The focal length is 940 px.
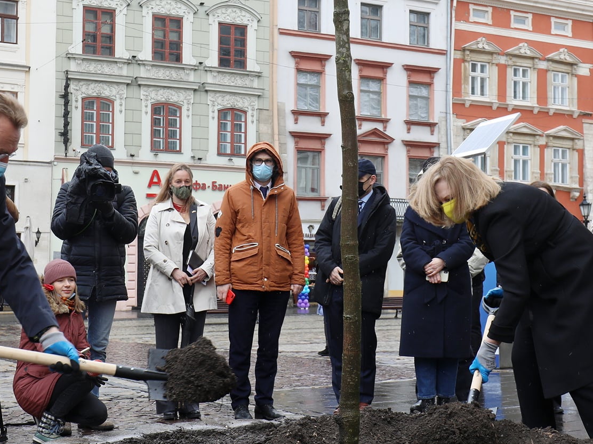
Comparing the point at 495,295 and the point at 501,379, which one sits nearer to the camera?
the point at 495,295

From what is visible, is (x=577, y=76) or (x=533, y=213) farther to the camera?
(x=577, y=76)

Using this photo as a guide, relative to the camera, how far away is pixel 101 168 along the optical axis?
21.9 ft

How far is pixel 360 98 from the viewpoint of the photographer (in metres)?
34.9

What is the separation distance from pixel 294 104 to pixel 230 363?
27.4 m

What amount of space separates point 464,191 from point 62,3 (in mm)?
27994

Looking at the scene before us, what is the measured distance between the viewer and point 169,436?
4.48m

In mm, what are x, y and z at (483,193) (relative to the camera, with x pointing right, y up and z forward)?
(918, 139, 4635)

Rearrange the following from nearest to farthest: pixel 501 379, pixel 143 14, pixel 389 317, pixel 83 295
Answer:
pixel 83 295, pixel 501 379, pixel 389 317, pixel 143 14

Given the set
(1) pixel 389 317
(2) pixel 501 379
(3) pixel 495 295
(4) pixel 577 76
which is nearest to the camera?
(3) pixel 495 295

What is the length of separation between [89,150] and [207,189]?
24906mm

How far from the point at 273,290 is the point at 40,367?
6.42ft

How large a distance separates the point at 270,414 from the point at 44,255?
76.7 feet

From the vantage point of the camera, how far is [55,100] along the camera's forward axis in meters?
30.0

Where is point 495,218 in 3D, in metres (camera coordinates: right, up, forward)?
(0.98, 0.02, 4.64)

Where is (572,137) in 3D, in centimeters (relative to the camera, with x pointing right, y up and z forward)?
(1123, 345, 3866)

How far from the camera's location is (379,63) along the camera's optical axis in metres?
35.3

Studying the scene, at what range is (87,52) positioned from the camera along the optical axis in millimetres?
30669

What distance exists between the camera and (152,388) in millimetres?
6160

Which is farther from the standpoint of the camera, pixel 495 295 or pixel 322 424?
pixel 495 295

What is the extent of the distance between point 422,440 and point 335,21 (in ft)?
6.62

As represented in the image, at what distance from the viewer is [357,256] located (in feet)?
11.6

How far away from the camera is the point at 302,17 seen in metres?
34.4
